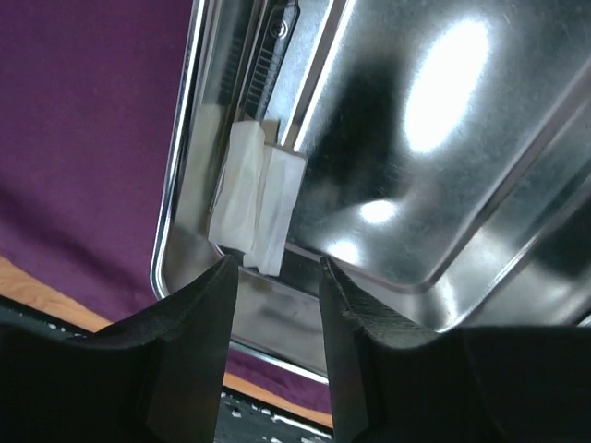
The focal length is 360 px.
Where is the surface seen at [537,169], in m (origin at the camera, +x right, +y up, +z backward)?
(0.098, 0.020, -0.142)

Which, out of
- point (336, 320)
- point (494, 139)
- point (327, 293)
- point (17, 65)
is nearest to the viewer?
point (336, 320)

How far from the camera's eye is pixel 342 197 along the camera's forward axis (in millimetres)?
167

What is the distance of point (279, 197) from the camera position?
0.560 ft

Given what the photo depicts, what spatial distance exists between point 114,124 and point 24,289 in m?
0.171

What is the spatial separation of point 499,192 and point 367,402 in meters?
0.124

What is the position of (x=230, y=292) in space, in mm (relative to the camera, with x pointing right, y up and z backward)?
(-23, -27, -134)

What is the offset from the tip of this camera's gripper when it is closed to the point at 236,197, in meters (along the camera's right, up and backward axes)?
(-0.020, 0.030, -0.024)

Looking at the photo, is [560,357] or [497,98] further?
[497,98]

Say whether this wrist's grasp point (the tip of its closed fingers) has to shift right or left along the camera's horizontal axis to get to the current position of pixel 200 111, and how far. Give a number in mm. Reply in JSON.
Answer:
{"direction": "left", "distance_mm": 24}

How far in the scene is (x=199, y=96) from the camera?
11.4 centimetres

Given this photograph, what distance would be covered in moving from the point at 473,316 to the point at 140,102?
0.629 feet

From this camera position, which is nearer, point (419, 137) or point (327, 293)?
point (327, 293)

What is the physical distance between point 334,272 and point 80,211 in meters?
0.155

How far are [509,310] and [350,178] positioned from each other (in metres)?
0.102

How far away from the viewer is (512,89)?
0.130m

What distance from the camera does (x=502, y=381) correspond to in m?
0.030

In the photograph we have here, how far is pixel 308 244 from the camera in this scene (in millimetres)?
184

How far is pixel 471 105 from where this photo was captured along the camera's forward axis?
13.6 centimetres

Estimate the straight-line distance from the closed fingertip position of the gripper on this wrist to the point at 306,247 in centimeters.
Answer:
3.9

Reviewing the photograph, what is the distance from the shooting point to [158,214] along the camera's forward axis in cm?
19.1

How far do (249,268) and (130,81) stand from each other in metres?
0.107

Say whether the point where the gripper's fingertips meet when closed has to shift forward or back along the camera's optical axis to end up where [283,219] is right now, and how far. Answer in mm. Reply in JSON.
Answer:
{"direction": "forward", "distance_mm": 29}

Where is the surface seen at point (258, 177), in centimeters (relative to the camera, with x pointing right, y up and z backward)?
(-1.6, 1.9, -16.6)

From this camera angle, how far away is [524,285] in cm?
16.6

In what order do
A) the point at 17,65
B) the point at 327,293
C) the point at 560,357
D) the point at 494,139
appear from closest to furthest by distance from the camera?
the point at 560,357 < the point at 327,293 < the point at 494,139 < the point at 17,65
